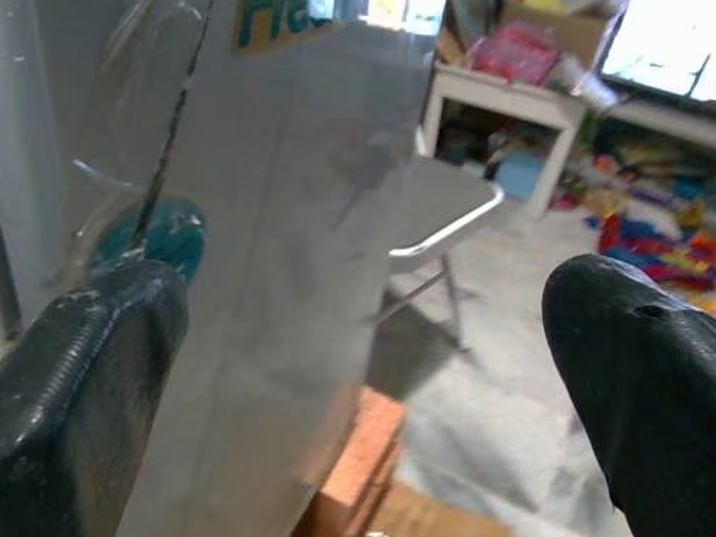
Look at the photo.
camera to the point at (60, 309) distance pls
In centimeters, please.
Roughly 7.2 cm from the viewpoint.

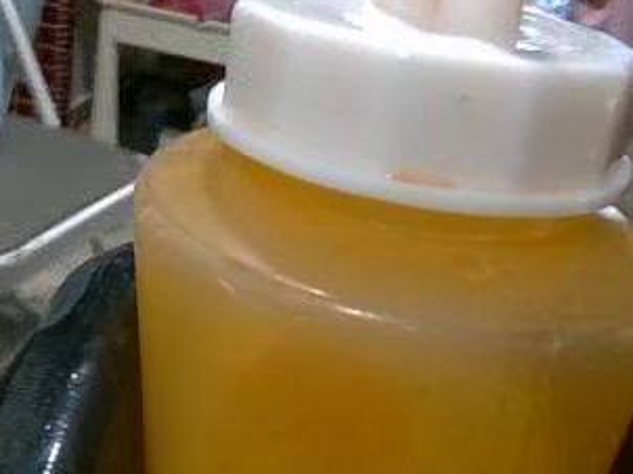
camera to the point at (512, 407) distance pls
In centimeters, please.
Roughly 6.2 cm from the viewpoint.

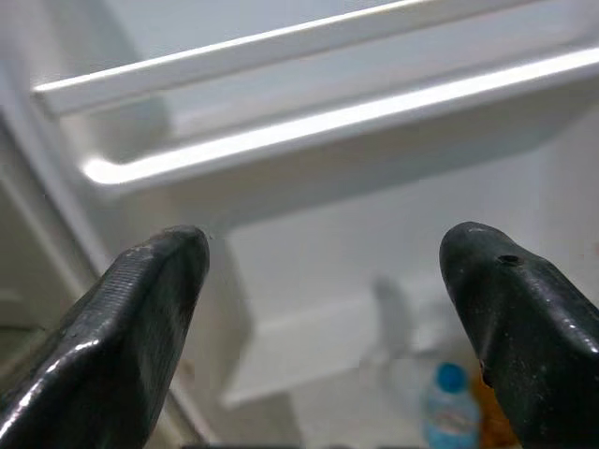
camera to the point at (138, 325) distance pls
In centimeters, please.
Roughly 6.3 cm from the viewpoint.

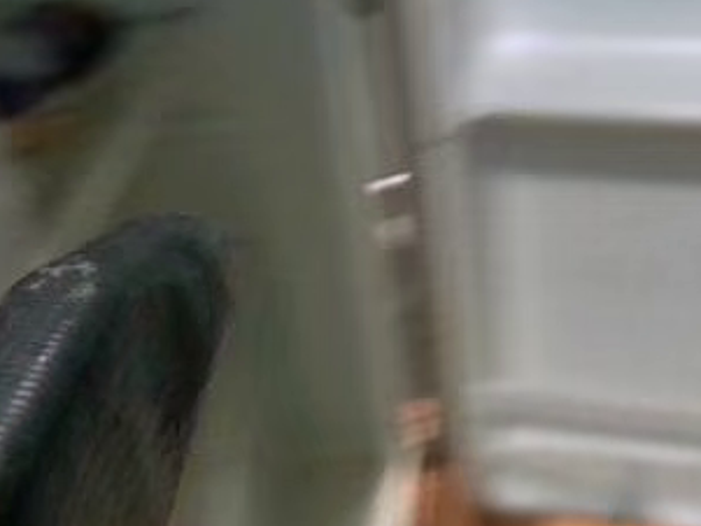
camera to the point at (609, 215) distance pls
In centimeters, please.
Roughly 52.4 cm from the viewpoint.

